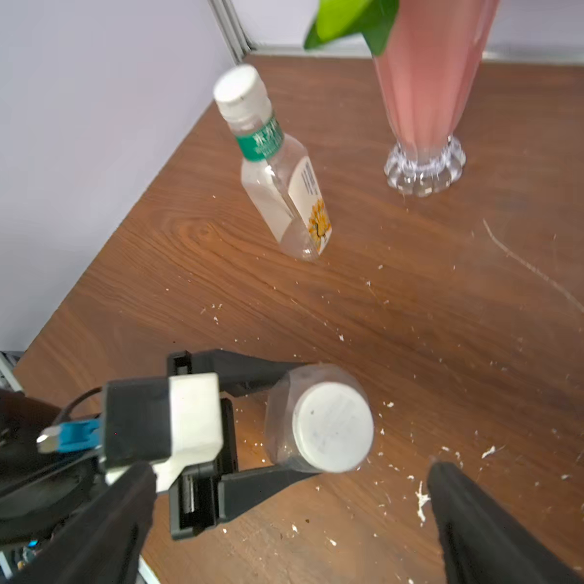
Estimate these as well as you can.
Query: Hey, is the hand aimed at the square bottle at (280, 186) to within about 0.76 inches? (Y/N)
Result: N.
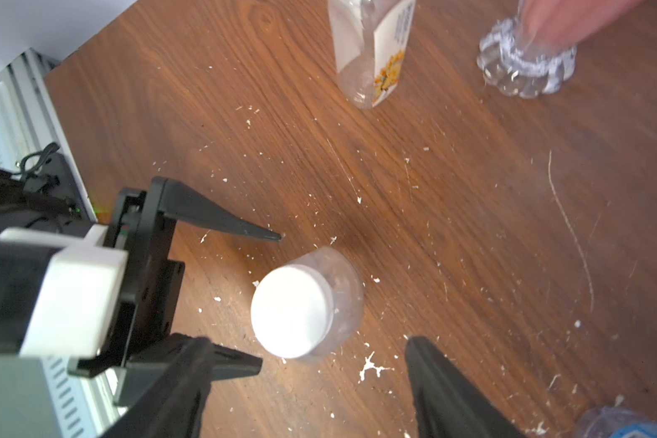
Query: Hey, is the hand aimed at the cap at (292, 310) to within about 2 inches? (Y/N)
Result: Y.
